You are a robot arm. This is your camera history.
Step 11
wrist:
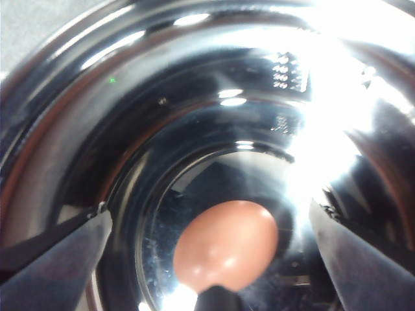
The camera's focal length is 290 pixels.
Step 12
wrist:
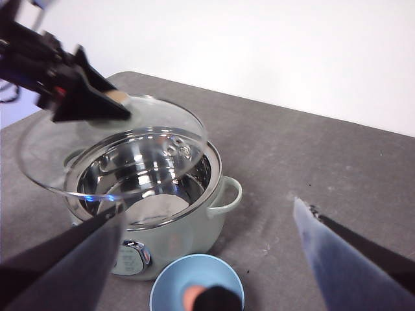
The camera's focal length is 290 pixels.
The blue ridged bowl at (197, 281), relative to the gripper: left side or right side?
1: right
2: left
2: left
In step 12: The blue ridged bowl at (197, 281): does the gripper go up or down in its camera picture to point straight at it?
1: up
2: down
2: down
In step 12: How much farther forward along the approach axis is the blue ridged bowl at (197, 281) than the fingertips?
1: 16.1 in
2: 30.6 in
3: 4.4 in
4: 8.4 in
4: 8.4 in
